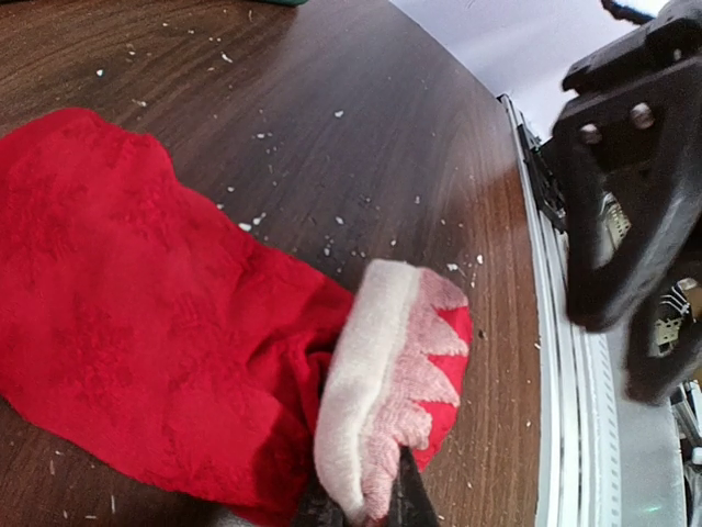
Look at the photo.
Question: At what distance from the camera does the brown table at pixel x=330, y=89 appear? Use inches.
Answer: about 8 inches

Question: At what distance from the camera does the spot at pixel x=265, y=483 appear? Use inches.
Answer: about 3 inches

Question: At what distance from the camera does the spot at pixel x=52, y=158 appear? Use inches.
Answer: about 3 inches

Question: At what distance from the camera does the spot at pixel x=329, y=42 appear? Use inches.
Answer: about 9 inches

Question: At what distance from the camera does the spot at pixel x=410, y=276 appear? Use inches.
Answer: about 4 inches

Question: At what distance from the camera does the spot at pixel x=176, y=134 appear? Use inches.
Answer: about 5 inches

